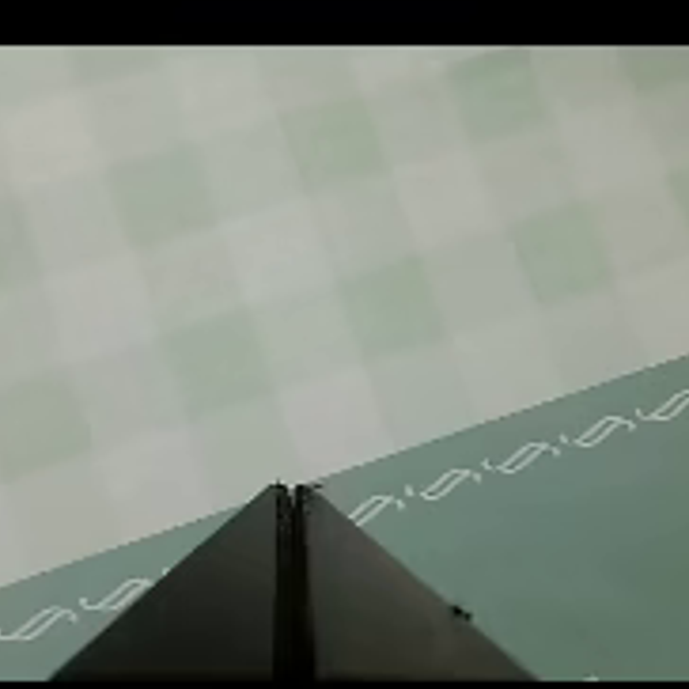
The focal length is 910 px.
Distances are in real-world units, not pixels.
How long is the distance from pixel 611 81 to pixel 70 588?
32.4 centimetres

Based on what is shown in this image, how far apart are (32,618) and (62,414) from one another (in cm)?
8.3

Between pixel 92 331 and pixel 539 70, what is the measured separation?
232mm

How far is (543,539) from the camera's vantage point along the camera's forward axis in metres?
0.379

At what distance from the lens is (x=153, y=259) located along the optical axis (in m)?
0.388

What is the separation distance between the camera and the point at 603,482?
1.268ft

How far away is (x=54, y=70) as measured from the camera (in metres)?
0.400

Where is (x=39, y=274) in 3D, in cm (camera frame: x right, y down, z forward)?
(-12.9, -3.0, 38.1)

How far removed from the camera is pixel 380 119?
16.14 inches

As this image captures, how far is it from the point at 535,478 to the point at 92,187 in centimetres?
22.6

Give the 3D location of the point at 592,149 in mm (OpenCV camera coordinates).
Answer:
(111, -88, 417)

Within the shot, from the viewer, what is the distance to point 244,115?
1.326ft

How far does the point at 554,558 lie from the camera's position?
0.378 metres

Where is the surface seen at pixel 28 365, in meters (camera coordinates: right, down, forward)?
(-0.132, 0.009, 0.373)

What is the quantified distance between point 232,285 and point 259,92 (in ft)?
0.293

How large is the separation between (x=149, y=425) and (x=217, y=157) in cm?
12.1

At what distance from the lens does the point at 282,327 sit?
1.271 feet

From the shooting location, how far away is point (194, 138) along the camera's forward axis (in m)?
0.400
